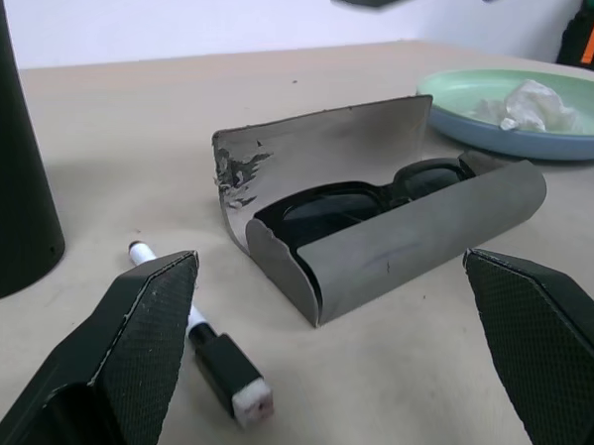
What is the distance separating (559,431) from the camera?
0.065m

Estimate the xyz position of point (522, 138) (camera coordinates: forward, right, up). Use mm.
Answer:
(285, 165, 62)

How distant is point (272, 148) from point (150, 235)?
84mm

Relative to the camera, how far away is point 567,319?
0.212 feet

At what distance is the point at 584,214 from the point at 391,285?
0.497ft

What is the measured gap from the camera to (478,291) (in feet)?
0.310

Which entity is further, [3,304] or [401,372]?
[3,304]

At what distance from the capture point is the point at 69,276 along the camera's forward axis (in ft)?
0.625

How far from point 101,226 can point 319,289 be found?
5.83 inches

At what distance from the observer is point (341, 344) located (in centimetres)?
15.3

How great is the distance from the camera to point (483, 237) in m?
0.204

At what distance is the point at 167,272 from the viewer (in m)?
0.085

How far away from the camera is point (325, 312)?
15.7 centimetres

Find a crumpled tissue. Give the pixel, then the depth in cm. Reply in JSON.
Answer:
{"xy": [528, 100], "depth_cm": 31.3}

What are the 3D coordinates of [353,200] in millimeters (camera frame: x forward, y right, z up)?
(189, 27, 10)

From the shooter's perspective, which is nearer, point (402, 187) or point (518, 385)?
point (518, 385)

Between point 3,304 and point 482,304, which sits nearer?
point 482,304

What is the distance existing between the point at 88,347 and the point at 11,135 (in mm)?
139
